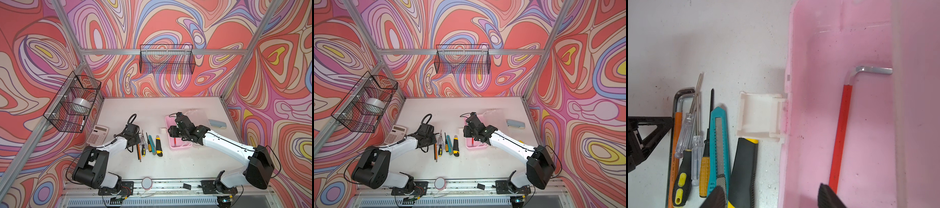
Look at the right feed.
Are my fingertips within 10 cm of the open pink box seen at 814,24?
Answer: Nope
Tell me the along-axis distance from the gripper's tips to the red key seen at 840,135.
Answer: 10.9 cm
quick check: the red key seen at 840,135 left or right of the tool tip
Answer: Right
